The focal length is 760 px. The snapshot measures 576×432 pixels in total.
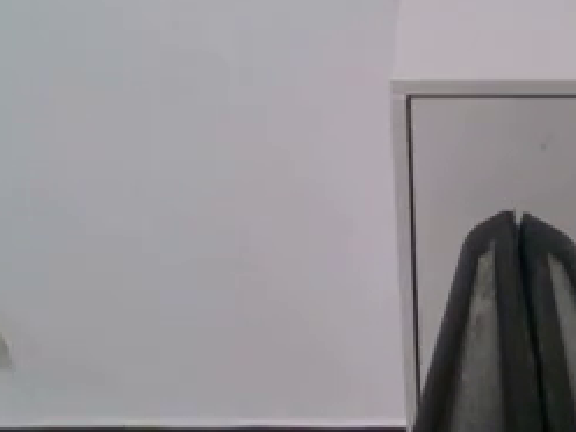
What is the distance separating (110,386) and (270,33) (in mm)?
573

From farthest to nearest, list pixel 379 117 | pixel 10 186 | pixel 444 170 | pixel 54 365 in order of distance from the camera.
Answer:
pixel 54 365 > pixel 10 186 > pixel 379 117 > pixel 444 170

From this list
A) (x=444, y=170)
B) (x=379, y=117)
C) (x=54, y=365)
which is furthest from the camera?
(x=54, y=365)

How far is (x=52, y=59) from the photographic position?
0.801 metres

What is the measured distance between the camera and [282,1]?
0.728 meters

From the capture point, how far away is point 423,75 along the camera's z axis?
0.439 metres

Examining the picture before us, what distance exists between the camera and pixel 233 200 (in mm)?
868

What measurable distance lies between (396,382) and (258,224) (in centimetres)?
30.6

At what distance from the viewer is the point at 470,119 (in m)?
0.449

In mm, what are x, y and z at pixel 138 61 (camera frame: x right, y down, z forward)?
(-136, -145, 788)

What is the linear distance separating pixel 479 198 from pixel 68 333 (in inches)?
27.46

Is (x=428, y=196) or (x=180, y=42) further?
(x=180, y=42)

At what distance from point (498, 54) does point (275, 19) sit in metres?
0.327

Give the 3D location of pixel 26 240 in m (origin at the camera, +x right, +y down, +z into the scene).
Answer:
(-0.287, 0.031, 0.949)

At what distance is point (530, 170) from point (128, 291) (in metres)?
0.625

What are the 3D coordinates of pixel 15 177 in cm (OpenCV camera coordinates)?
(-28.0, -3.8, 89.4)

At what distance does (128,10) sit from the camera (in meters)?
0.759

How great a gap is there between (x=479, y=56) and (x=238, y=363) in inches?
26.43

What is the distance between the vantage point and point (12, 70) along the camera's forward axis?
0.815 metres

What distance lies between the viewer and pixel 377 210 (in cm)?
84.3

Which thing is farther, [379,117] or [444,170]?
[379,117]

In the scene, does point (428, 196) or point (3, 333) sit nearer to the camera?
point (428, 196)

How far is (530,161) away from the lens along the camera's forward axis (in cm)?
46.1
